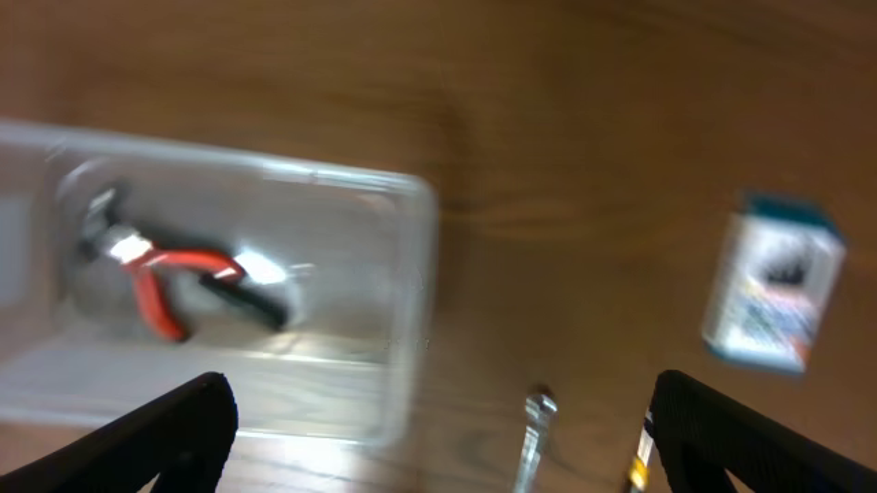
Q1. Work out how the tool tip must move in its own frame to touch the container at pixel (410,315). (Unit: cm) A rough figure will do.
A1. 2 to the left, 15 down, 26 forward

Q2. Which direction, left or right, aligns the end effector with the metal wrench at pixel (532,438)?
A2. right

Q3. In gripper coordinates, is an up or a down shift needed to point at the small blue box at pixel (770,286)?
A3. down

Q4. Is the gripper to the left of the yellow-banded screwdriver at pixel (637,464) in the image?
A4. Yes.

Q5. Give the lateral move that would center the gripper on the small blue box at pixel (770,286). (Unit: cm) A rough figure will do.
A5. 29 to the right

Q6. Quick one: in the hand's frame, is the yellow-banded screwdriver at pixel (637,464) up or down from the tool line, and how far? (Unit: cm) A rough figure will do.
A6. 29 down

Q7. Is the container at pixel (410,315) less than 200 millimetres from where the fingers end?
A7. No.

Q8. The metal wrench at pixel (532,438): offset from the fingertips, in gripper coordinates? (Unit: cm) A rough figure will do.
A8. 9 to the right, 26 down, 23 forward

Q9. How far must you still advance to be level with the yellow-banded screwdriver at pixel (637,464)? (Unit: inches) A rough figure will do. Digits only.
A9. 9

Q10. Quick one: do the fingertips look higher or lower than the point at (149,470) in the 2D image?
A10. Higher.

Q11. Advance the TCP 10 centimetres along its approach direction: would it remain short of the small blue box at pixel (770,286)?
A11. Yes.

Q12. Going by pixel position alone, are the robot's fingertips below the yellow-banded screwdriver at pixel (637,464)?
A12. No.

